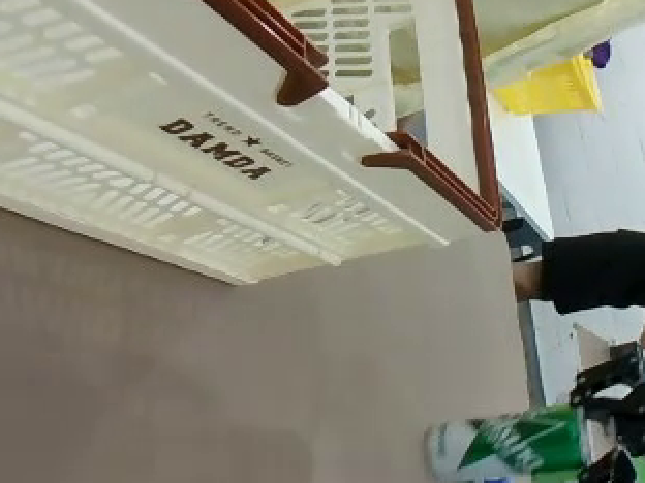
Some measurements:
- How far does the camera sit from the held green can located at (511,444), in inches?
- 22.8 in
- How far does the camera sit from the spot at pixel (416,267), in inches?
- 34.6 in
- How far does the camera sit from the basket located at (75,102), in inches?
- 11.6 in
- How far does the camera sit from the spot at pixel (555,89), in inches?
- 72.6 in
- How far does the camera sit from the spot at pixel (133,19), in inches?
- 9.6 in
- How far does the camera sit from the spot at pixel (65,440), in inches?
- 15.3 in
